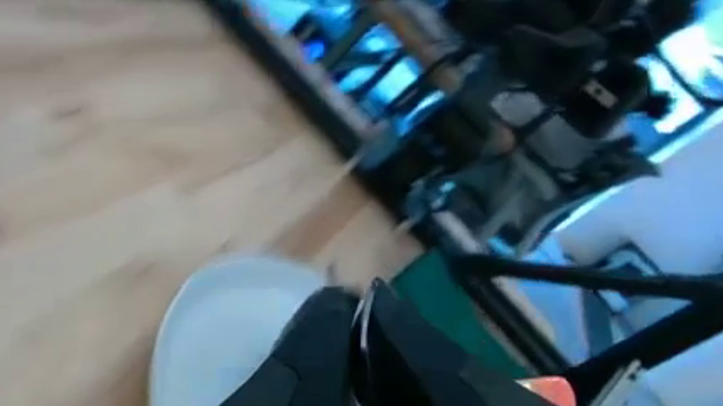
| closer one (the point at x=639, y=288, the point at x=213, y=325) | The point at x=213, y=325. |
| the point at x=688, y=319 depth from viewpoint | 66.2 cm. |
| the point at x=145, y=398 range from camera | 29.5 cm. |
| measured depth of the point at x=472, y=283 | 73.7 cm. |
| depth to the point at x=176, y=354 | 32.5 cm. |
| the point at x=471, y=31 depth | 48.7 cm. |
